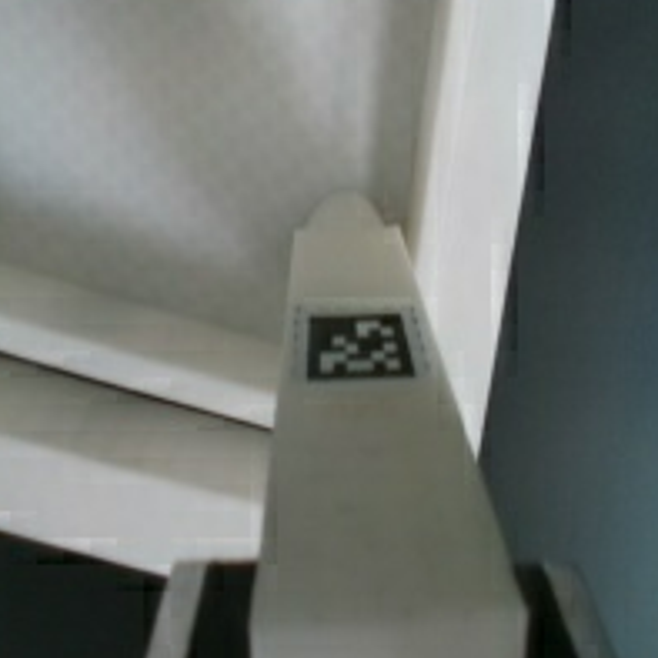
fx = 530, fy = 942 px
Q1. Order the point at 148,509 and the point at 616,529 by distance to the camera: which is closest?
A1. Going with the point at 148,509.

Q2. Depth reading at the point at 158,439? (Unit: metres)
A2. I'd estimate 0.184 metres.

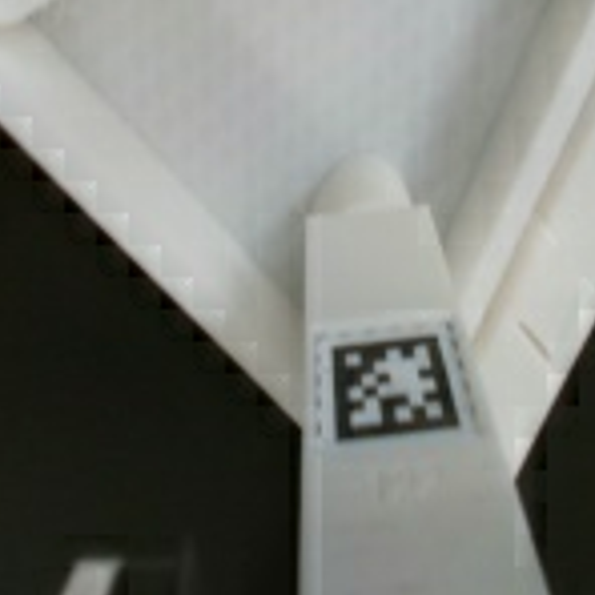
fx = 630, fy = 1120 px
Q3. Order the point at 323,275 and the point at 287,251 by distance to the camera: which is closest?
A3. Going with the point at 323,275.

Q4. Depth reading at the point at 424,520? (Unit: metres)
A4. I'd estimate 0.090 metres.

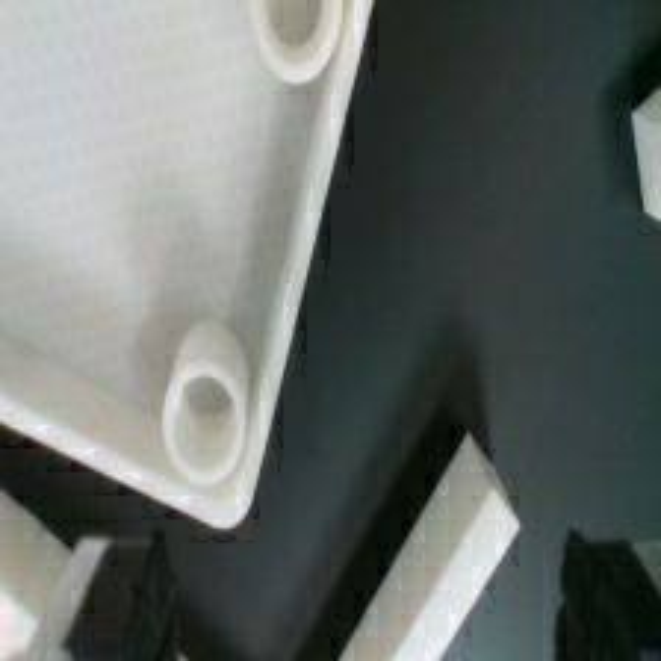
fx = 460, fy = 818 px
Q5. Order the point at 66,556 and the point at 172,379 by distance to the camera: which is closest?
A5. Going with the point at 172,379.

Q6. Depth reading at the point at 627,163? (Unit: metres)
A6. I'd estimate 0.224 metres.

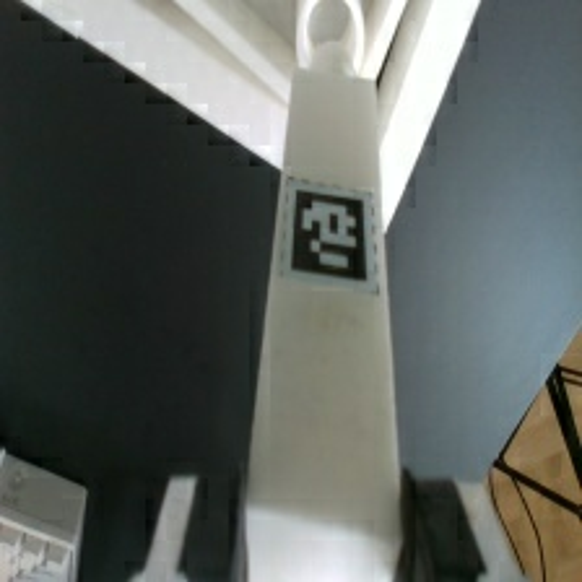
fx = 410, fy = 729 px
Q7. Order the point at 409,391 and the point at 188,229 by distance to the camera: which is closest?
A7. Going with the point at 188,229.

Q8. Depth reading at the point at 102,440? (Unit: metres)
A8. I'd estimate 0.358 metres.

